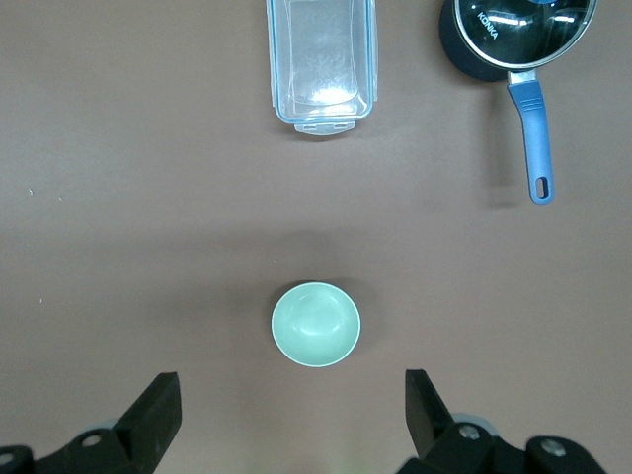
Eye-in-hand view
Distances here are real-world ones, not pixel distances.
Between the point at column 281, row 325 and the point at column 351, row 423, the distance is 219 mm.
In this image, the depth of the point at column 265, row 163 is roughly 588 mm.
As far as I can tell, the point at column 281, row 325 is 602 mm from the camera.
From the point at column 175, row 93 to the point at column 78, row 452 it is 572 mm.
